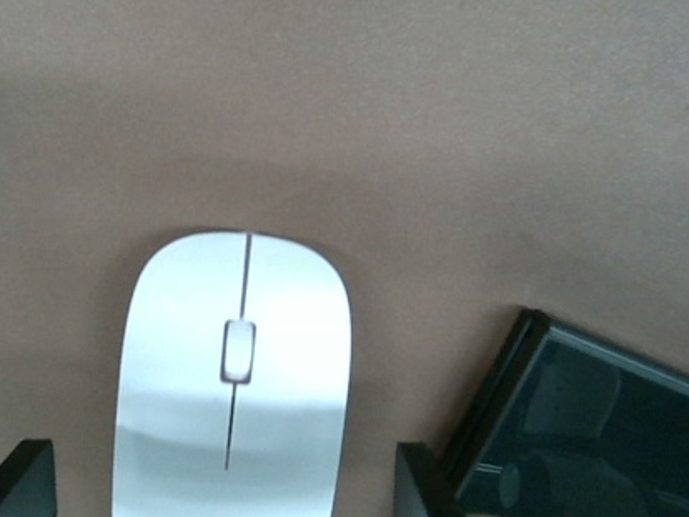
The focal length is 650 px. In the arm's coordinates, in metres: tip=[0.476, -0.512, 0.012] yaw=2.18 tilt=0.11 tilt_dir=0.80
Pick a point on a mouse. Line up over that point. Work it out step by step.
Mouse: at (232, 414)
Spot straight below the gripper: (224, 488)
Offset right in the image ≈ 0.003 m
Offset up in the image ≈ 0.024 m
Image right, in the arm's axes = (cos(yaw), sin(yaw)) = (cos(2.18), sin(2.18)) = (-0.572, 0.820)
Image up, in the arm's axes = (-sin(yaw), cos(yaw)) = (-0.820, -0.572)
Move = offset right × image right + offset up × image up = 0.003 × (-0.572, 0.820) + 0.024 × (-0.820, -0.572) = (-0.021, -0.011) m
New position = tip + move = (0.476, -0.512) + (-0.021, -0.011) = (0.455, -0.523) m
Length of the move = √((-0.021)² + (-0.011)²) = 0.024 m
Lined up before the move (within 0.02 m)? 0.024 ≥ 0.02, so no
